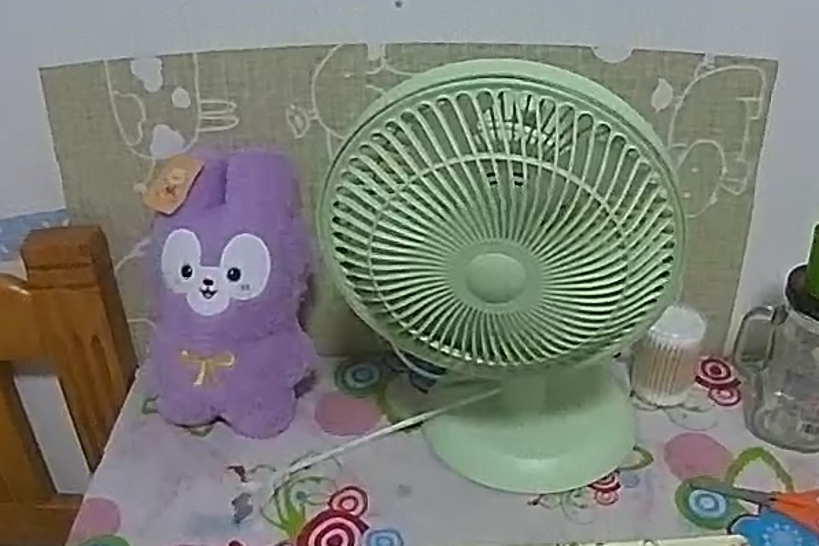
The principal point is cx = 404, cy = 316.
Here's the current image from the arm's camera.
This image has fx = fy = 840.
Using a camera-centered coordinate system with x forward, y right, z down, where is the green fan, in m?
(0.446, 0.041, -0.077)
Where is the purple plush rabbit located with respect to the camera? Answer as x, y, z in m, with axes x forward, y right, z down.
(0.645, -0.147, -0.001)
